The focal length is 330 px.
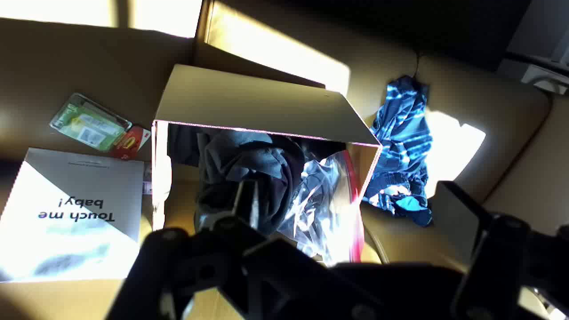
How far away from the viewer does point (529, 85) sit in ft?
3.536

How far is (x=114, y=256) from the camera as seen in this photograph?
61.6cm

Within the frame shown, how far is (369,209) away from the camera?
108.9 centimetres

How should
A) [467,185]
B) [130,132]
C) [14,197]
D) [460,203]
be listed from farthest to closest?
[467,185], [130,132], [14,197], [460,203]

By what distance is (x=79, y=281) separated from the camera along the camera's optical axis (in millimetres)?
565

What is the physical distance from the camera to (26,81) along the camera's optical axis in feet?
2.057

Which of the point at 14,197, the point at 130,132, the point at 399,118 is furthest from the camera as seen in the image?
the point at 399,118

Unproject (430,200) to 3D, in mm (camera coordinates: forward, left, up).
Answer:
(1095, -483, -132)

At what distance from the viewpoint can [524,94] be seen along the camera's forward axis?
1043mm

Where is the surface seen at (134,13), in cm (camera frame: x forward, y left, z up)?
(63.7, 29.5, 28.8)

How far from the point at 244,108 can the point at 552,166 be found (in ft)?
3.542

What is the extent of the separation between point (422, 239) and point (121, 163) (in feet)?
2.970

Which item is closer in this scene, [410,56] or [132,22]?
[132,22]

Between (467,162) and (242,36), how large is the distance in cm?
83.3

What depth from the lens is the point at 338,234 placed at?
67.3 cm

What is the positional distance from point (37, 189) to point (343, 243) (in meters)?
0.622

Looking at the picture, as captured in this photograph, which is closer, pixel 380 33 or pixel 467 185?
pixel 380 33

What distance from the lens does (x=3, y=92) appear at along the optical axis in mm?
627

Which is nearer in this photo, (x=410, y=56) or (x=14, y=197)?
(x=14, y=197)

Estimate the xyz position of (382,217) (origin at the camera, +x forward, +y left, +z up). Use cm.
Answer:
(107.6, -31.9, -18.6)

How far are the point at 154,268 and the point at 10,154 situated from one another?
812 millimetres

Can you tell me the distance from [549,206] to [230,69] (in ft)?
3.619

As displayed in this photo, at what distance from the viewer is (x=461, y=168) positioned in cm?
108.8
